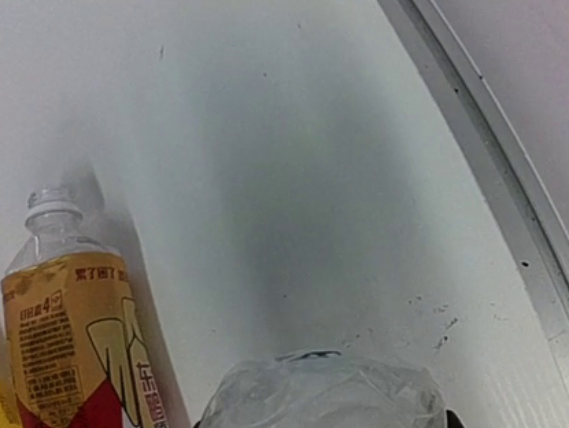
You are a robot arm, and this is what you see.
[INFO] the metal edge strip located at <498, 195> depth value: 23.0 centimetres
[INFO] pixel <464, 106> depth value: 24.6 centimetres
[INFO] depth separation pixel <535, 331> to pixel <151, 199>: 5.4 centimetres
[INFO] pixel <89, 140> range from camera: 28.2 centimetres
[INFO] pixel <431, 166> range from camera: 23.8 centimetres
